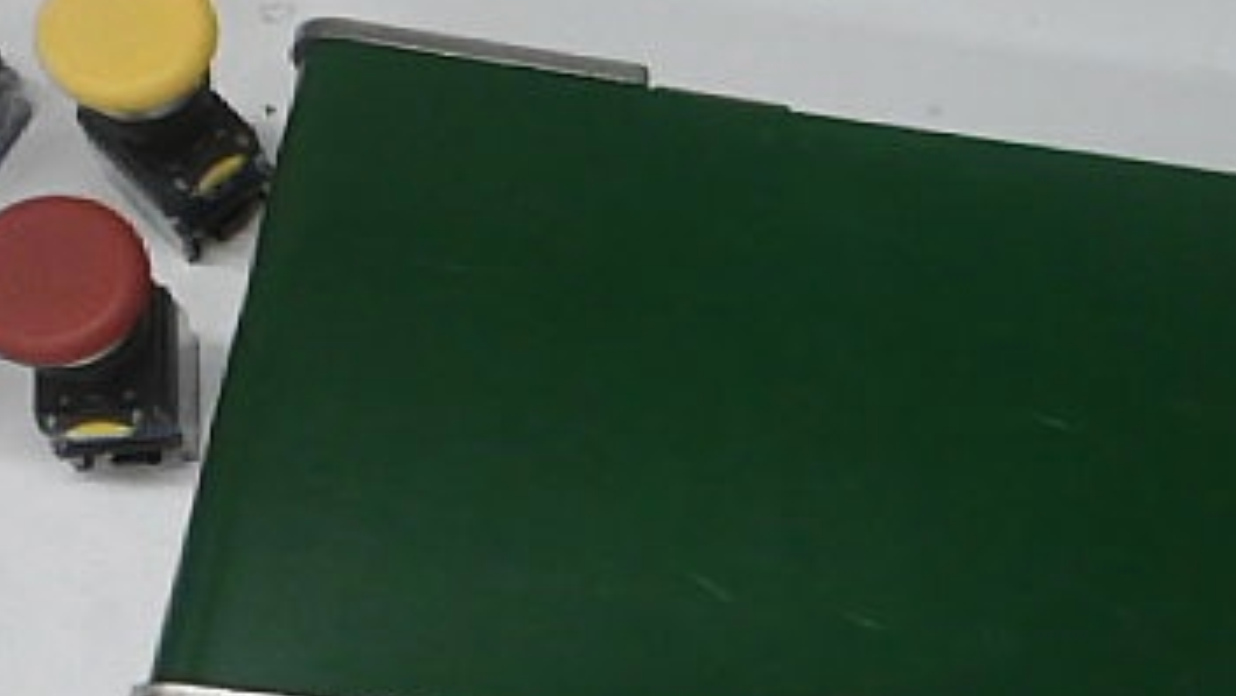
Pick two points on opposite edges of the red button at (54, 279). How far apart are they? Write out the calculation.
Physical size ~ 3.6 cm
Edge pixels: (54, 197), (54, 365)
Size in the image = 365 - 197 = 168 px
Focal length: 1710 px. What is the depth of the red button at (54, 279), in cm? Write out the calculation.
Distance = focal length * physical size / size in the image = 1710 * 3.6 / 168 = 36.6 cm
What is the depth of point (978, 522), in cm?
36.5
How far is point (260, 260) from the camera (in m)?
0.369
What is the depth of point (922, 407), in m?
0.373
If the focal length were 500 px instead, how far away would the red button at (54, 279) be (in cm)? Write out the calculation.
Distance = focal length * physical size / size in the image = 500 * 3.6 / 168 = 10.7 cm
